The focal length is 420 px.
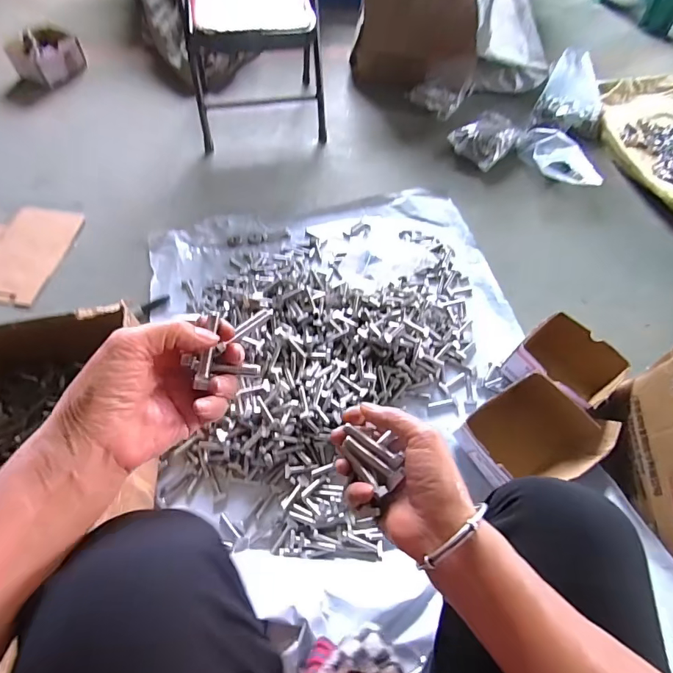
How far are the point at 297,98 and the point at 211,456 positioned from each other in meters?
1.113

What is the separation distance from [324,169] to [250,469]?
77.3cm

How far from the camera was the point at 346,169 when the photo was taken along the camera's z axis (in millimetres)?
1087

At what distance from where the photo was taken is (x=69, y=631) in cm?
19.2

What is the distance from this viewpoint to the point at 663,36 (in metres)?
1.483

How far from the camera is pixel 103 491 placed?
23.9 cm

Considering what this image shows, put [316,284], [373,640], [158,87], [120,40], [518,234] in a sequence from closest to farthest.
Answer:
[373,640] → [316,284] → [518,234] → [158,87] → [120,40]

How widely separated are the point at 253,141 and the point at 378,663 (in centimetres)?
121.2

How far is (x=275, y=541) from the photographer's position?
2.072 feet

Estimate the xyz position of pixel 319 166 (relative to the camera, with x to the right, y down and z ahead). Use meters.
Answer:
(-0.043, -0.440, 1.100)

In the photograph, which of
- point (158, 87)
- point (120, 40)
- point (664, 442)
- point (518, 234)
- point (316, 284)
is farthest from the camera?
point (120, 40)

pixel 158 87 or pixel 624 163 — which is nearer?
pixel 624 163

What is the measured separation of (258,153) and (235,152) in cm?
6.3

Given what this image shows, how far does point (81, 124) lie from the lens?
3.945ft

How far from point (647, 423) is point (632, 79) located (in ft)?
3.949

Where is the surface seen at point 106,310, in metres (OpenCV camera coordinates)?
(-0.316, -0.036, 0.583)

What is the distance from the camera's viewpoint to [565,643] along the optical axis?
0.796 feet

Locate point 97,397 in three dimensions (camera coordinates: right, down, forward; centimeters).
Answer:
(-13.2, 3.4, 23.4)

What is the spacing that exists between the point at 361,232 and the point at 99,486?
0.829 metres

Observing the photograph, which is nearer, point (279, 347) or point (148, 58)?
point (279, 347)

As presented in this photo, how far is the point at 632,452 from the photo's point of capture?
662mm

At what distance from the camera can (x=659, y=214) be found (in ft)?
3.364

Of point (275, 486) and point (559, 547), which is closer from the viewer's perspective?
point (559, 547)
